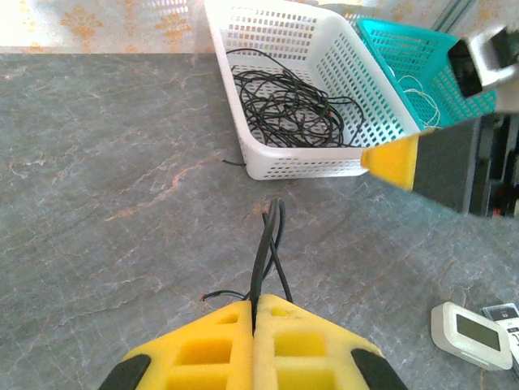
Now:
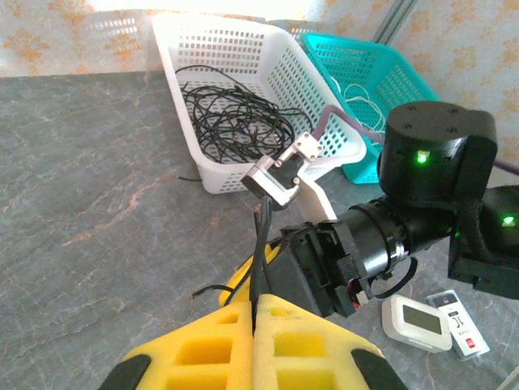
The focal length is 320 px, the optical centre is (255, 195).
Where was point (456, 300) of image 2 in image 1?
[517, 315]
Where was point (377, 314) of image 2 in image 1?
[425, 320]
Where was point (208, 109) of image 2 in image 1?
[255, 93]
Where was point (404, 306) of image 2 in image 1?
[457, 316]
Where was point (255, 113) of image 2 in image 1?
[303, 100]
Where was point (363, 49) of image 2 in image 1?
[422, 37]
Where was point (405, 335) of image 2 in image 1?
[458, 347]
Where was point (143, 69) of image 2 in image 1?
[191, 51]
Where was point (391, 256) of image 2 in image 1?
moved
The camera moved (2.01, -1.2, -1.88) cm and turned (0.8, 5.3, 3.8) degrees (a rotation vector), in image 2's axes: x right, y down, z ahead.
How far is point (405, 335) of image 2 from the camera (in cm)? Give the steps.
Same point in image 1: (458, 347)
Lens distortion: small
Without the rotation = (458, 347) rotated by (-0.8, -5.3, -3.8) degrees = (429, 332)
Disparity in x = 429 - 405 = 24 px
Pixels from centre = 429 - 255 = 174 px
Depth = (focal length * move right - pixels from centre * move ahead) / disparity = (320 * 2.01 - 174 * (-1.88)) / 24 = (643.2 - (-327.12)) / 24 = 970.32 / 24 = 40.4 cm
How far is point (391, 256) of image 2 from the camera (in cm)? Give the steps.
Same point in image 1: it moved, so can't triangulate
Estimated depth ~ 23.9 cm
